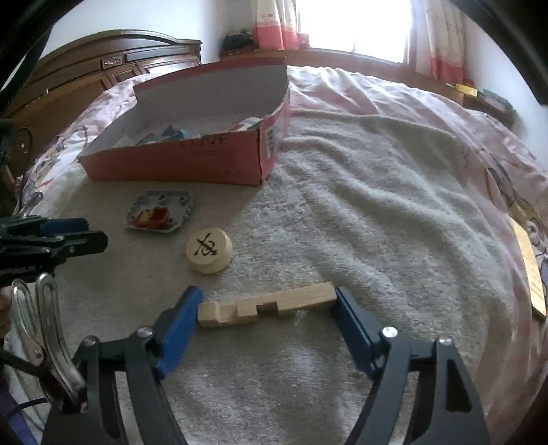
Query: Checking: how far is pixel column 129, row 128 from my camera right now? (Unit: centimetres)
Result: Its depth is about 28.1 centimetres.
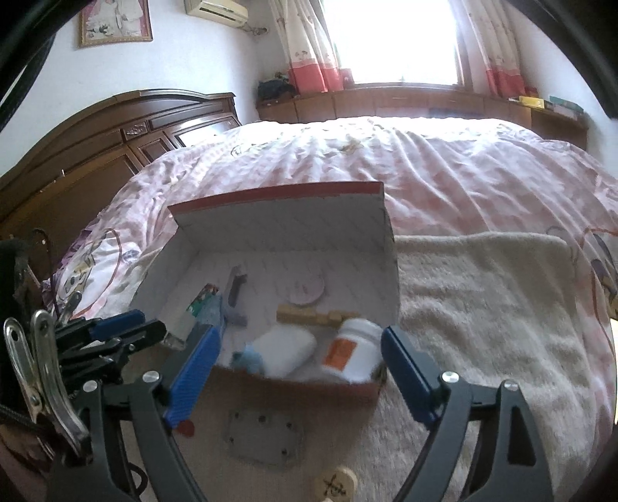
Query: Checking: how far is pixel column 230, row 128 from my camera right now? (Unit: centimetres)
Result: Its depth is about 156.1 centimetres.
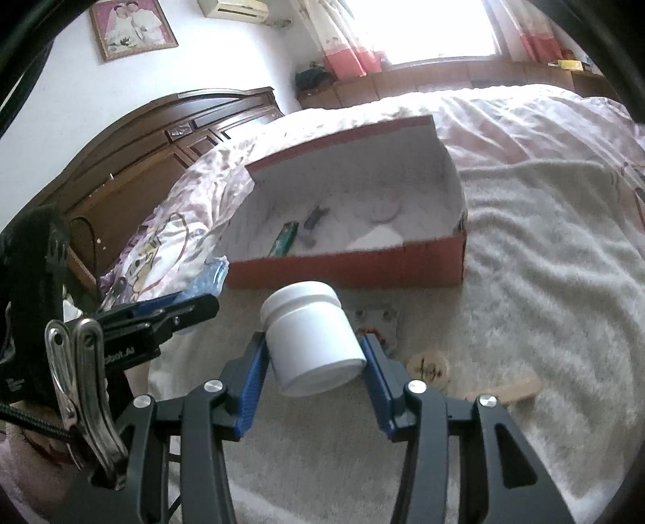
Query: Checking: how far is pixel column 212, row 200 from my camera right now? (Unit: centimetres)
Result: Its depth is about 63.5 centimetres.
